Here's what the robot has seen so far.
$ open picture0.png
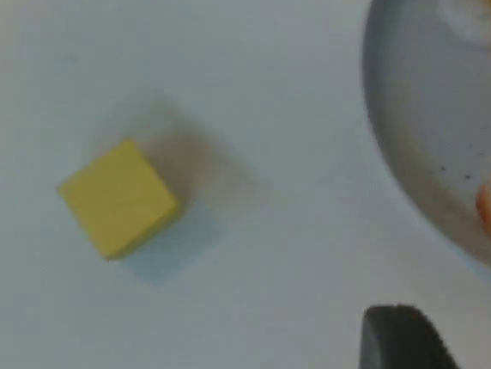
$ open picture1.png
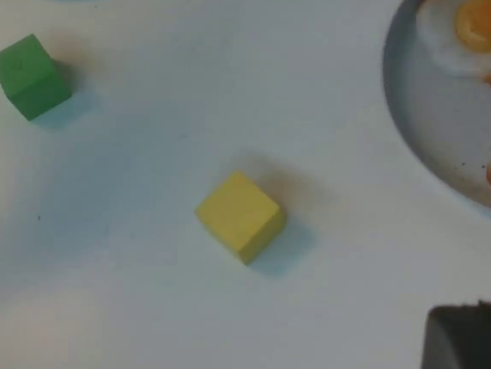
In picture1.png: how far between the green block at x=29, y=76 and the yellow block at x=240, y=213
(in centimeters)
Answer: Around 16.1 cm.
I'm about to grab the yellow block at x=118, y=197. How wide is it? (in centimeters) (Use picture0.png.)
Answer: Around 3.6 cm.
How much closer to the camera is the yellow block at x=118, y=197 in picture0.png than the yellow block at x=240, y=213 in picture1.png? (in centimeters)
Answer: 12.9 cm.
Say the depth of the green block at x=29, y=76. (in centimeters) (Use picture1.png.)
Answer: Around 48.5 cm.
